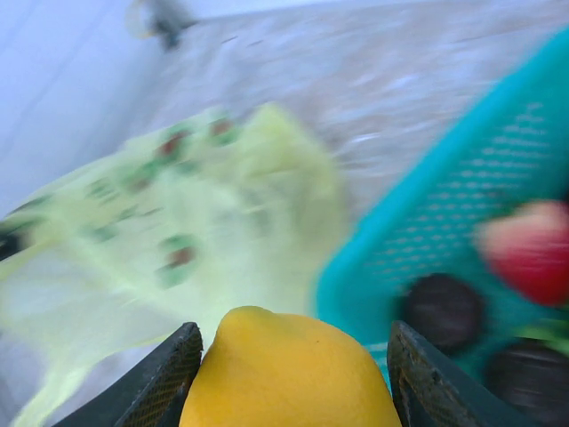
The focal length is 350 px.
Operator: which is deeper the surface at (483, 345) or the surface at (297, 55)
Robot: the surface at (297, 55)
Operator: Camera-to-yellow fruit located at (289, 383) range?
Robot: 81mm
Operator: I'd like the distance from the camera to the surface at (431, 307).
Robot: 239mm
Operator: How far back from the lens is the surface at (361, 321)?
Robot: 229mm
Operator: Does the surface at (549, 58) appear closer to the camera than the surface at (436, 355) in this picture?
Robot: no
